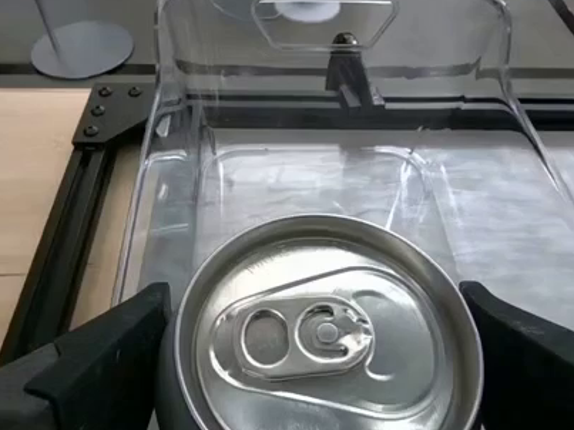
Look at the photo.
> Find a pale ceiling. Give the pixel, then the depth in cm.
I can't see the pale ceiling here.
> Assess if pixel (47, 42) is at a larger distance from the camera than the silver soda can at (322, 341). True or false?
True
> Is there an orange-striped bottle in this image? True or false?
False
> Where along the depth axis is pixel (136, 16), counting from the camera? Round it.
219 cm.
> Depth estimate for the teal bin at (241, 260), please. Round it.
This photo doesn't show any teal bin.
> Does pixel (47, 80) fall at a range of less than 100 cm from the camera? True or false?
False
